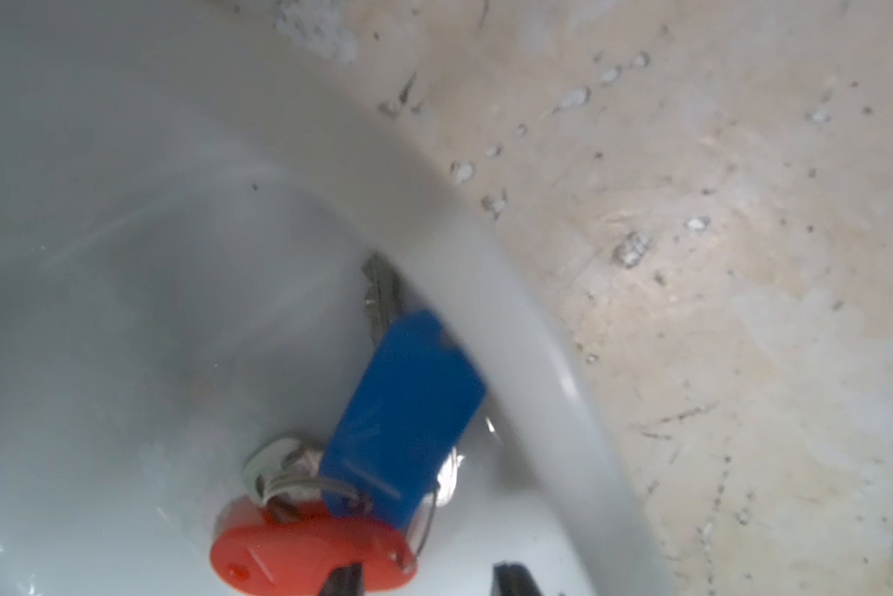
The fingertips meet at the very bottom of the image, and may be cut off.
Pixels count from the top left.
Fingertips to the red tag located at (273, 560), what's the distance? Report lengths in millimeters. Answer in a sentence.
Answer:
That's about 43mm.
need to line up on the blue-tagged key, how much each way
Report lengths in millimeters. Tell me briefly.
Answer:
Just 4mm left and 28mm up.
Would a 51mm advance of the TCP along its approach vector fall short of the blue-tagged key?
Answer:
No
